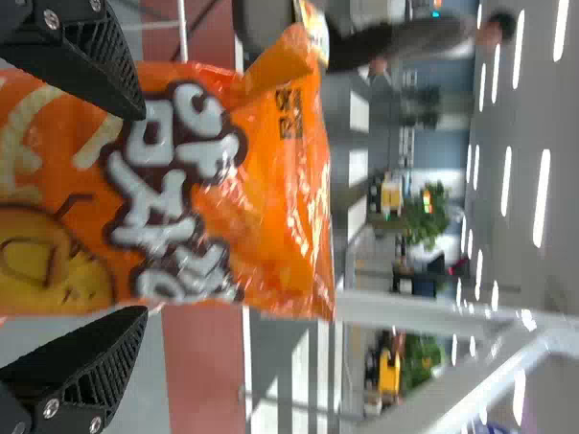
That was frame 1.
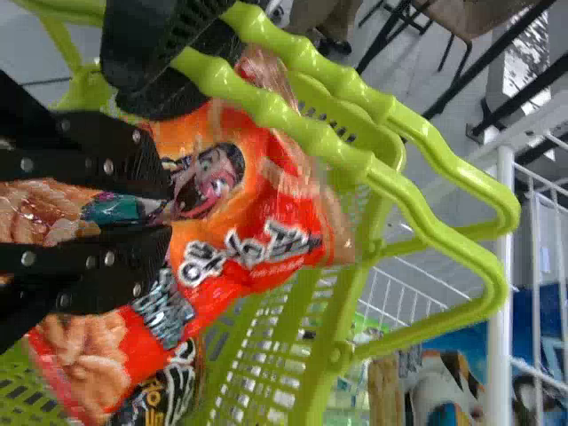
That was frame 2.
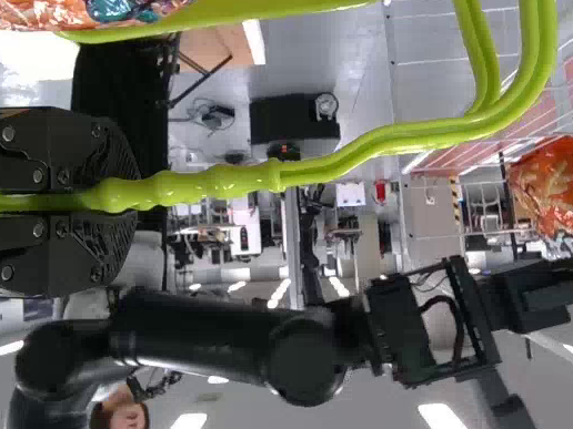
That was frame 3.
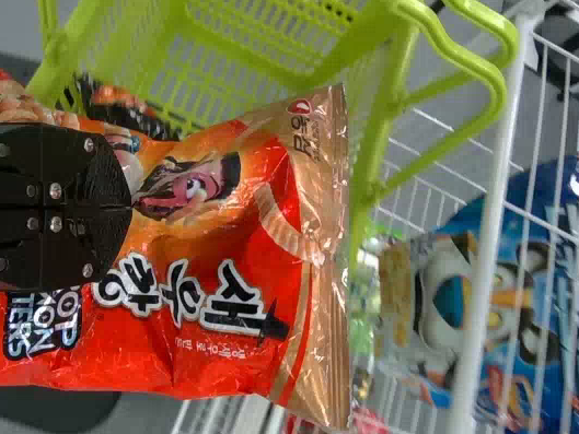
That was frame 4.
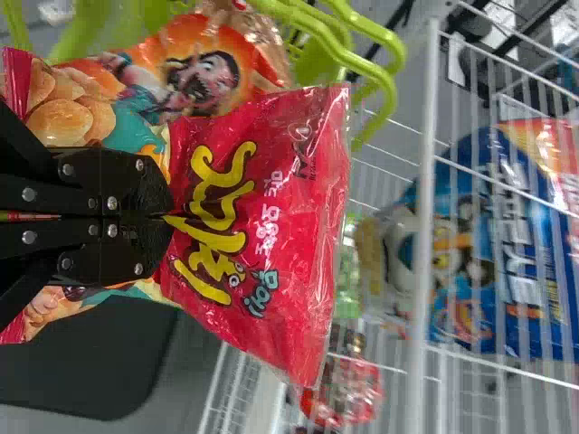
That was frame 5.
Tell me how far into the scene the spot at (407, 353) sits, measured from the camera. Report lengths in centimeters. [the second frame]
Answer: about 41.7 cm
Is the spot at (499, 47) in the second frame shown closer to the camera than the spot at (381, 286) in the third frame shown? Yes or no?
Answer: no
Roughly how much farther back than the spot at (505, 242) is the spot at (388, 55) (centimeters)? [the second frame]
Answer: about 178.9 cm
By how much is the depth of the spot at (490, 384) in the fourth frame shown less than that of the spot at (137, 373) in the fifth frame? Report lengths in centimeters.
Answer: 31.6 cm
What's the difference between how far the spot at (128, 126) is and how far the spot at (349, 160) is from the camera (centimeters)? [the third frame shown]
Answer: about 126.1 cm
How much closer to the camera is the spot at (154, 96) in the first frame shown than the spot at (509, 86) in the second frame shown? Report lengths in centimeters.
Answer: 207.6 cm
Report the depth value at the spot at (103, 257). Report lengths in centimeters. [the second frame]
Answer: about 12.6 cm
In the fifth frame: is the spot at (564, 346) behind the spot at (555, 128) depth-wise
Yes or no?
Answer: no
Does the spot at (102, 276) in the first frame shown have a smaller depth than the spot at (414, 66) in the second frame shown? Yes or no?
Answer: yes
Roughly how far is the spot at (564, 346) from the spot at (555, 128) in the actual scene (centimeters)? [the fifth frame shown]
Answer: about 24.4 cm
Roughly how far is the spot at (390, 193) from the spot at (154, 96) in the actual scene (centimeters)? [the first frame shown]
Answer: about 790.3 cm
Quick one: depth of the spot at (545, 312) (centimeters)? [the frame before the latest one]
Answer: about 38.2 cm
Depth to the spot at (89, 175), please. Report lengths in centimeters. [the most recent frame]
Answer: about 12.1 cm
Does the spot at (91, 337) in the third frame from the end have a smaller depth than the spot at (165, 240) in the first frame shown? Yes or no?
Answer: no
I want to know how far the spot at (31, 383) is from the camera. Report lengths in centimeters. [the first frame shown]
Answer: about 10.3 cm
